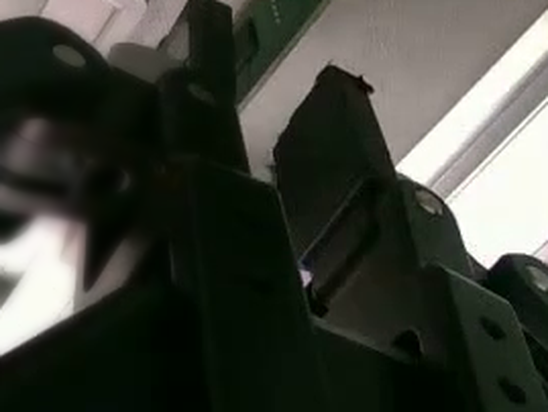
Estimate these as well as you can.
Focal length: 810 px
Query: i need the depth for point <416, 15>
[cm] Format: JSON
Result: {"result_cm": 17.4}
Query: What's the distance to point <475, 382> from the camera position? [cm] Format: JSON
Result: {"result_cm": 8.7}
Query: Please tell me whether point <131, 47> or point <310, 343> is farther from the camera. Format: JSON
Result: {"result": "point <131, 47>"}
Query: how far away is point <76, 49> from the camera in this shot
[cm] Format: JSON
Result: {"result_cm": 11.3}
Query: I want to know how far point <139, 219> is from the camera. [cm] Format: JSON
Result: {"result_cm": 10.8}
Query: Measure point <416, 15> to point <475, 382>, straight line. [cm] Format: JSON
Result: {"result_cm": 10.6}
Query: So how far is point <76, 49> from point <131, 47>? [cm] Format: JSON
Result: {"result_cm": 1.9}
